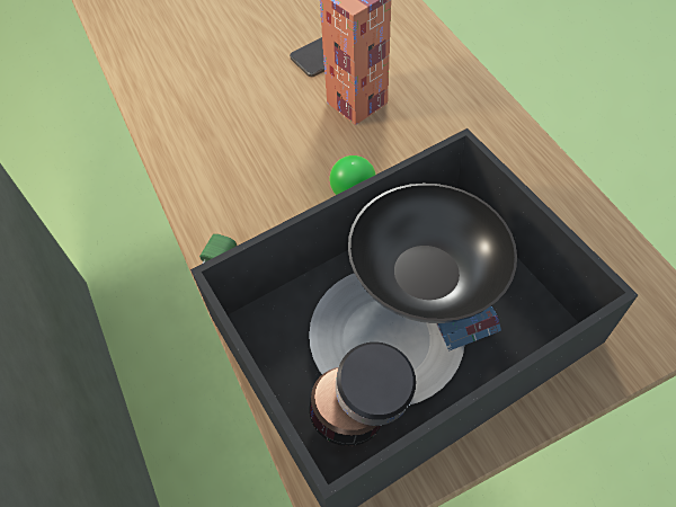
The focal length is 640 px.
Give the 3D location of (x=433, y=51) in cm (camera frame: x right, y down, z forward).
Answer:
(16.4, -34.8, 111.0)

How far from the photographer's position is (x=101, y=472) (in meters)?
1.20

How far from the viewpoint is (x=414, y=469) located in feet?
2.38

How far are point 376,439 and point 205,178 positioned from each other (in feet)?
1.54

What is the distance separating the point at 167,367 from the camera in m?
1.79

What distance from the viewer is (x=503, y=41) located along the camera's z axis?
2481mm

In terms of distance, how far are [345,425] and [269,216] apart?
1.162 ft

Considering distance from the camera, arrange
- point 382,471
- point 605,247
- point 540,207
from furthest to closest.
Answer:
1. point 605,247
2. point 540,207
3. point 382,471

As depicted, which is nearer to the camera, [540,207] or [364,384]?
[364,384]

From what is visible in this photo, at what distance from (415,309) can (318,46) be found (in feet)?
1.86

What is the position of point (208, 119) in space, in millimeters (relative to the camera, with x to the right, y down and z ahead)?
(-208, -215, 1040)

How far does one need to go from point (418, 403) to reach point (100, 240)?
1.54 meters

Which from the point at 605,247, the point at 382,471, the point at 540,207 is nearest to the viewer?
the point at 382,471

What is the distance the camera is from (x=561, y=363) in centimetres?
74.6

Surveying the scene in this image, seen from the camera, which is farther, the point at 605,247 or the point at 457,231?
the point at 605,247

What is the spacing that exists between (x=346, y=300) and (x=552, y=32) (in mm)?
2071

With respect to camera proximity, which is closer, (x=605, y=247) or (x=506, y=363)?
(x=506, y=363)

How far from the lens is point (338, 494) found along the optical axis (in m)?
0.61

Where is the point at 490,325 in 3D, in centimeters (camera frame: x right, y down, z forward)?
(17.7, 8.3, 74.5)

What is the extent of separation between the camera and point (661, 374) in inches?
30.53

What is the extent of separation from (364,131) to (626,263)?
0.43 metres

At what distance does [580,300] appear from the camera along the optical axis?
30.95 inches

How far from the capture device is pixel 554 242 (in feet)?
2.55
